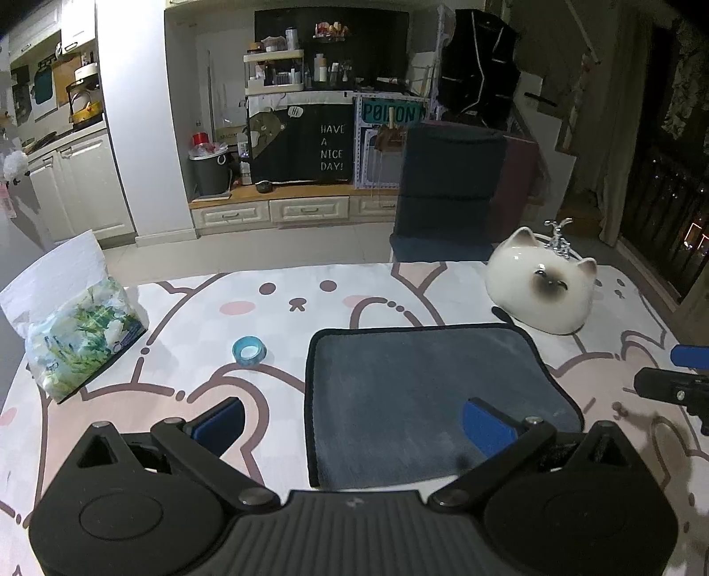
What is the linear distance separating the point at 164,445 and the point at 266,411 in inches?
10.47

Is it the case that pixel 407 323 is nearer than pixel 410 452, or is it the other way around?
pixel 410 452

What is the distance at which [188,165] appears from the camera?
1.66 metres

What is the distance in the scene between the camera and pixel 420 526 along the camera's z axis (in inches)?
2.03

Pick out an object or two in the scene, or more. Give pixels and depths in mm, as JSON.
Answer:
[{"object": "desk", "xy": [310, 306], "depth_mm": 444}, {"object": "grey towel", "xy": [426, 390], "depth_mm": 347}, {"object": "blue tape roll", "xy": [248, 350], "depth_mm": 381}, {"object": "tissue pack", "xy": [78, 339], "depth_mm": 311}]

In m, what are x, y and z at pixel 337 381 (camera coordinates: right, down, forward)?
(-0.017, 0.062, 0.350)

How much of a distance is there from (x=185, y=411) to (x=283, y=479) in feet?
0.45

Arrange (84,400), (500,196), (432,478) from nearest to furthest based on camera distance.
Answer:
1. (432,478)
2. (84,400)
3. (500,196)

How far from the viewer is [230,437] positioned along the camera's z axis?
0.12 metres

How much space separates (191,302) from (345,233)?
5.306ft

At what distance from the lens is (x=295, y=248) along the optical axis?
1845 millimetres

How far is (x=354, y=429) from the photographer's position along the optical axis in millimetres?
305

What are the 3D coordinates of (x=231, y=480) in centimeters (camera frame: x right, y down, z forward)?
(-2.8, 3.6, 6.6)

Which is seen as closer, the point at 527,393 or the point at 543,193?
the point at 527,393

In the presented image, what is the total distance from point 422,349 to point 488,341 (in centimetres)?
9.2

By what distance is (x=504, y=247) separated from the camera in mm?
439

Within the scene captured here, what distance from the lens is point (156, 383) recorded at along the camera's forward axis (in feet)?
1.13

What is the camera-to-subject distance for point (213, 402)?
0.33 metres
